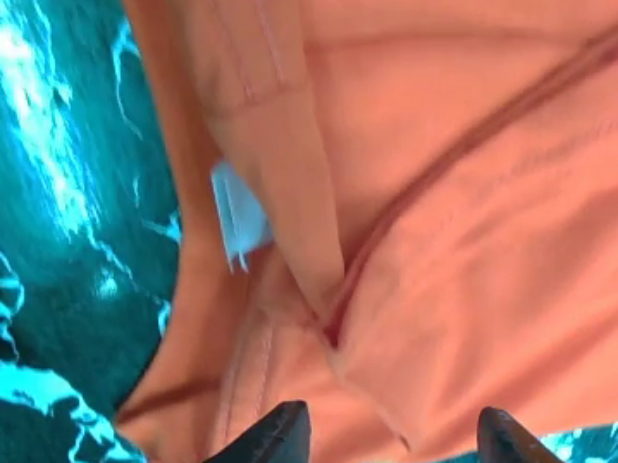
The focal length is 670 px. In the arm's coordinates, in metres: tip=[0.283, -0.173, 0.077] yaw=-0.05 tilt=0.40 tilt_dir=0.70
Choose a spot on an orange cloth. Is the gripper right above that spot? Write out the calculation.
Orange cloth: pixel (584, 167)
Spot straight below the gripper: (358, 341)
Offset right in the image ~ 0.069 m
Offset up in the image ~ 0.034 m
Image right, in the arm's axes = (cos(yaw), sin(yaw)) = (cos(-0.05), sin(-0.05)) = (0.999, -0.050)
Image up, in the arm's axes = (-sin(yaw), cos(yaw)) = (0.050, 0.999)
Move = offset right * image right + offset up * image up = 0.069 * (0.999, -0.050) + 0.034 * (0.050, 0.999) = (0.071, 0.031) m
Target = tip + move = (0.283, -0.173) + (0.071, 0.031) = (0.354, -0.142) m
Length of the move = sqrt(0.071**2 + 0.031**2) = 0.077 m
Lined up (within 0.02 m)? 0.077 >= 0.02, so no
